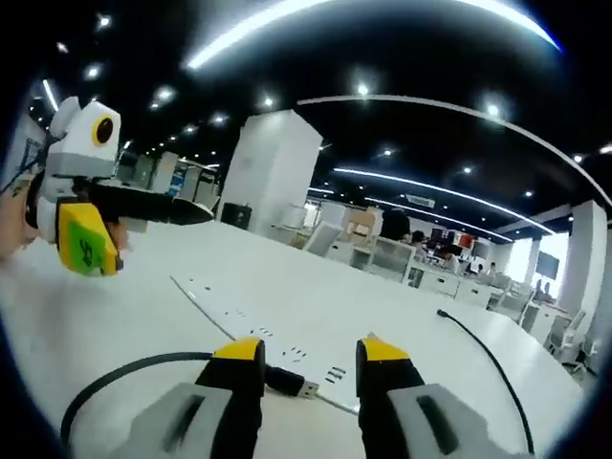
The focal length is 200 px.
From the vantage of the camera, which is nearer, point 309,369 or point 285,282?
point 309,369

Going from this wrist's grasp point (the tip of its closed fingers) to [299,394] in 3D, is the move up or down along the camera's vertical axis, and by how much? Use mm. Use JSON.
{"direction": "down", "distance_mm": 62}

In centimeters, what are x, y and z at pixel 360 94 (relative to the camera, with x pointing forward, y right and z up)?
(204.5, 68.7, 193.6)

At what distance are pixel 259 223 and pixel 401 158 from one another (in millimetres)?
3405

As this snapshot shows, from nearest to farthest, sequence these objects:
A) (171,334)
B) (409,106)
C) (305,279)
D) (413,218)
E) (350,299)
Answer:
(171,334), (350,299), (305,279), (409,106), (413,218)

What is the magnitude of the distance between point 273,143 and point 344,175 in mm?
2904

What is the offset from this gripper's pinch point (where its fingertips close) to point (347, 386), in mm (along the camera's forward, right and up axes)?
(12, 23, -69)

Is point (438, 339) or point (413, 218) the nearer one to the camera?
point (438, 339)

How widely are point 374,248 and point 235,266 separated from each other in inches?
67.86

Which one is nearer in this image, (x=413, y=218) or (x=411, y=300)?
(x=411, y=300)

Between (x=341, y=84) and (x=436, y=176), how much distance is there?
126.19 inches

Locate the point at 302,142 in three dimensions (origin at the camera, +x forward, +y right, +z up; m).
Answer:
(2.948, -0.089, 1.592)

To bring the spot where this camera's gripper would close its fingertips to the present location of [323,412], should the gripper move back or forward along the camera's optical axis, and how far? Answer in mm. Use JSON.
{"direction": "back", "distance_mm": 19}

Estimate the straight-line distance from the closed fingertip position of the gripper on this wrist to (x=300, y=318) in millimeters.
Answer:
142

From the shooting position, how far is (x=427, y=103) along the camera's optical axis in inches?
67.04

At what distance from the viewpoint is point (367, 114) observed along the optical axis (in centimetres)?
281.9

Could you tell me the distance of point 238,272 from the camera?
38.7 centimetres

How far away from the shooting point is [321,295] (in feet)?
1.239

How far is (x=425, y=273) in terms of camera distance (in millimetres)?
1726

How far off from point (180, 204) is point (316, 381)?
0.211m

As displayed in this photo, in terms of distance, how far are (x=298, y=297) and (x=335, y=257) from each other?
6.172 feet

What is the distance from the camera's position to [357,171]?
15.999 ft

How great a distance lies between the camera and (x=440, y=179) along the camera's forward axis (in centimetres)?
399.0

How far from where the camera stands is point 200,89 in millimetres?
2521

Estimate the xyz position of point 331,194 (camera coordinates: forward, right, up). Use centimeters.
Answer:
(557.6, 65.2, 135.8)

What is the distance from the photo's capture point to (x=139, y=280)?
20.4 cm

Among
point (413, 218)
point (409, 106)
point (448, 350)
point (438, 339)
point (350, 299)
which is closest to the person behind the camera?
point (448, 350)
